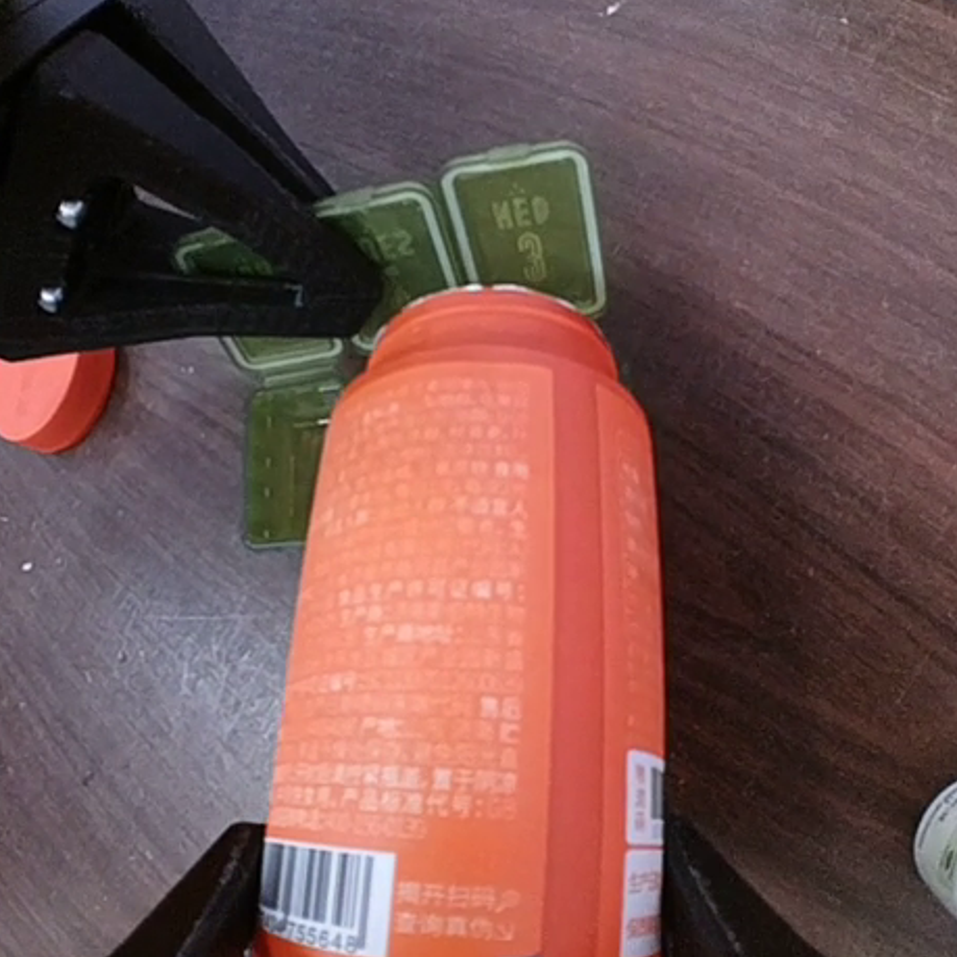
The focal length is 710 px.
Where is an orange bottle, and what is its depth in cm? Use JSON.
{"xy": [478, 609], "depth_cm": 7.6}
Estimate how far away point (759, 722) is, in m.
0.135
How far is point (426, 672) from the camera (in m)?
0.073
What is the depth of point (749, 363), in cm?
15.2
